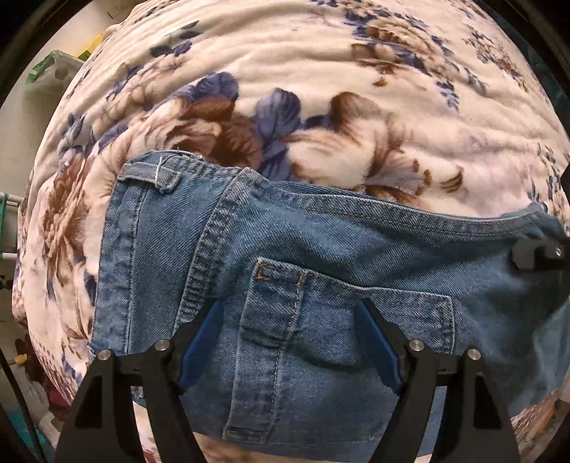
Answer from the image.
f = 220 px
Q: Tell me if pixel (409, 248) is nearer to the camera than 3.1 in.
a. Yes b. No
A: b
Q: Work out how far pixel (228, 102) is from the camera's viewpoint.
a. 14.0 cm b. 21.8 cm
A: a
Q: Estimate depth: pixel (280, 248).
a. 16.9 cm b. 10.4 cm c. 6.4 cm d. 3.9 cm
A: b
